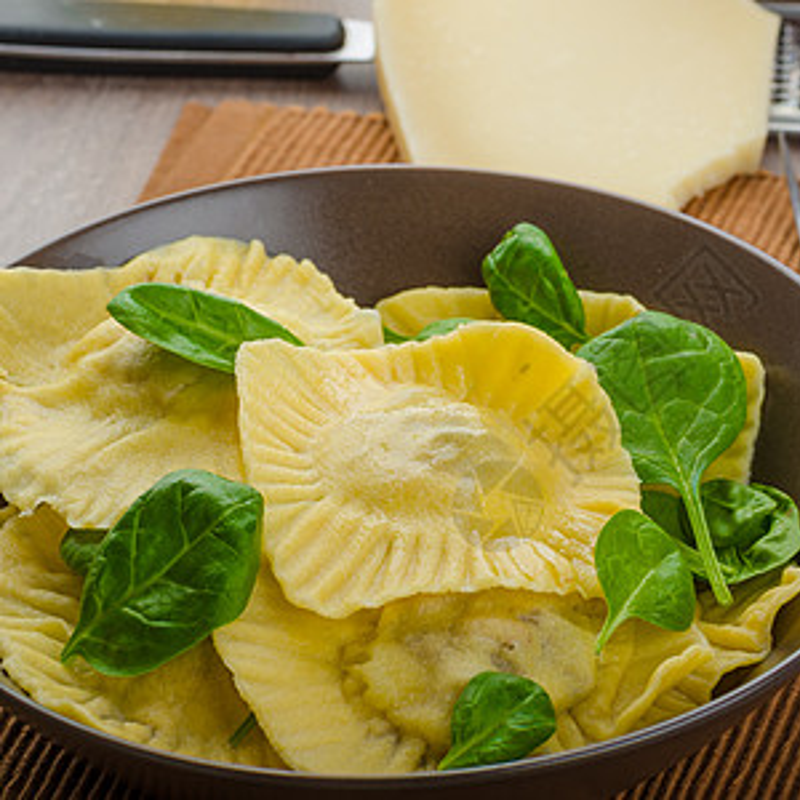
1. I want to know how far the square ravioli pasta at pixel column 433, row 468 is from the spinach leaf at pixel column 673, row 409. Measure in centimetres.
6.8 centimetres
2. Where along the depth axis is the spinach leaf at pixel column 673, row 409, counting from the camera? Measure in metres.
0.497 metres
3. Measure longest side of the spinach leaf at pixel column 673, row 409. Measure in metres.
0.070 metres
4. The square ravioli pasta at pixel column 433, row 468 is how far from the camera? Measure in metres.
0.455 metres
